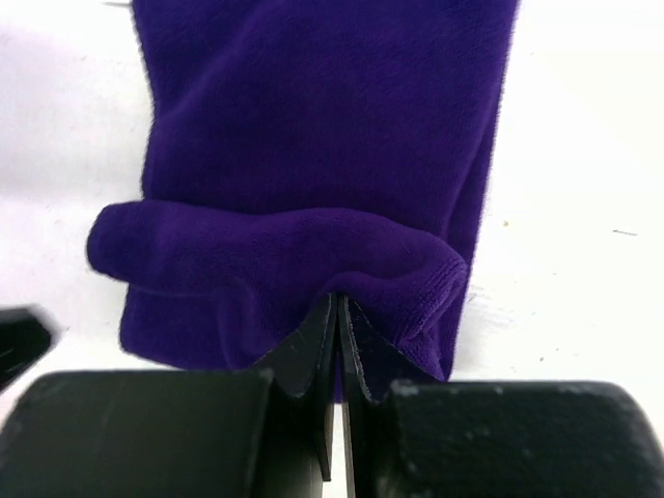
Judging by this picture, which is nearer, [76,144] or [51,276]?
[76,144]

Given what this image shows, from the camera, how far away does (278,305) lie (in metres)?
0.148

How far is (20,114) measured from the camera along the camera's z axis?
0.191 m

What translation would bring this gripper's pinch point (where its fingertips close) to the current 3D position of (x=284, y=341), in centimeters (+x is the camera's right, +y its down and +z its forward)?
(-1.2, 0.3, -5.2)

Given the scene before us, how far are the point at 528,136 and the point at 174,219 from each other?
0.471 feet

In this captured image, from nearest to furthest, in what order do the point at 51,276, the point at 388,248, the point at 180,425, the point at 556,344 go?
the point at 180,425, the point at 388,248, the point at 556,344, the point at 51,276

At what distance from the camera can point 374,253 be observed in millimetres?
139

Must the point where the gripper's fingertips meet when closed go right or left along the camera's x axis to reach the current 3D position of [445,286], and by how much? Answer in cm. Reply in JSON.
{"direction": "right", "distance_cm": 3.5}

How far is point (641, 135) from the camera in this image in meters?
0.157

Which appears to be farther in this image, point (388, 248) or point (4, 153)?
point (4, 153)

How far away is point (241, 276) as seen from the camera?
14.8 cm

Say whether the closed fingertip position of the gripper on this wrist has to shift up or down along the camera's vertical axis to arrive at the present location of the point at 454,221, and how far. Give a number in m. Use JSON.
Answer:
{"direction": "up", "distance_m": 0.031}

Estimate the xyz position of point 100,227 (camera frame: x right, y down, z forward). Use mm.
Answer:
(-91, -11, 153)

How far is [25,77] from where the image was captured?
0.609ft

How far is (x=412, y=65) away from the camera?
143 mm

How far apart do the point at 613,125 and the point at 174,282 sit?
0.592 ft

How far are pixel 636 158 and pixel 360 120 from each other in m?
0.111

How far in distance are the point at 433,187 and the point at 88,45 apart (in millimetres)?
162

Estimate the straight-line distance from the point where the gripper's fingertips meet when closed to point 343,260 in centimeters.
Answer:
1.8

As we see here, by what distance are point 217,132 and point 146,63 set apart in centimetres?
4.2

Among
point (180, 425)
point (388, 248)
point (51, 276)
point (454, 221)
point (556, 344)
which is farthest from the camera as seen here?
point (51, 276)

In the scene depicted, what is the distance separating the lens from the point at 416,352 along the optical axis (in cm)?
13.8

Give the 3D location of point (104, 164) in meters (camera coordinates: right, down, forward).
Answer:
(-0.113, -0.043, 0.193)

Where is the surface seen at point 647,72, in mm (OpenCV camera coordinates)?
(115, -69, 151)

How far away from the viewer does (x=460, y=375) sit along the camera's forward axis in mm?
199

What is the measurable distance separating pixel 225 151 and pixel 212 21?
1.95 inches

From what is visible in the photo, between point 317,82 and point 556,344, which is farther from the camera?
point 556,344
